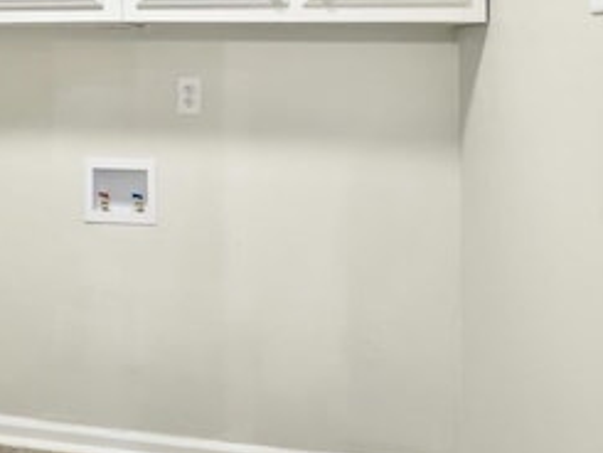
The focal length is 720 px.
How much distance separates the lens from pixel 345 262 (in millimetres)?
2300

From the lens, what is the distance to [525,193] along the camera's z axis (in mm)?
1712

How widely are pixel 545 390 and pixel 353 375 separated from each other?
2.55 ft

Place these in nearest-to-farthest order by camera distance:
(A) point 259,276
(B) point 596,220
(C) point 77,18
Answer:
(B) point 596,220 → (C) point 77,18 → (A) point 259,276

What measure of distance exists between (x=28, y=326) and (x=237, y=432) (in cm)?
75

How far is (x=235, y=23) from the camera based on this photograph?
2.02 meters

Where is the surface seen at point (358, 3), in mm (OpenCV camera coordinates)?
(138, -583, 1911)

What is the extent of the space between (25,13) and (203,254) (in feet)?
3.02

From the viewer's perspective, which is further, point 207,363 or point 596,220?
point 207,363

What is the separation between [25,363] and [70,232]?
466 millimetres

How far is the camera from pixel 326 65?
7.21ft

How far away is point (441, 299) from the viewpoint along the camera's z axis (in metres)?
2.34

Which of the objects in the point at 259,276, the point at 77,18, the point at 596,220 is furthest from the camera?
the point at 259,276

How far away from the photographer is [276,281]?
2299mm

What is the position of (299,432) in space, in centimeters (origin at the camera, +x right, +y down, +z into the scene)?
(-3, 62, 236)

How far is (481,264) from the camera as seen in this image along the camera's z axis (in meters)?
2.10

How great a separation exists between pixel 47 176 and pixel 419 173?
3.74ft

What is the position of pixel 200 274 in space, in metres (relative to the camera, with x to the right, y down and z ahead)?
(-0.33, 0.15, 2.28)

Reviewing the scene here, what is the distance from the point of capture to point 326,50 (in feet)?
7.18

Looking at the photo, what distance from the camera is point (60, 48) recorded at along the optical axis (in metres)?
2.13

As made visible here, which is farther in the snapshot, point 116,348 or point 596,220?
point 116,348

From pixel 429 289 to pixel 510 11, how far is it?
892 millimetres

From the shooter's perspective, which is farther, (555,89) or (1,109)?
(1,109)
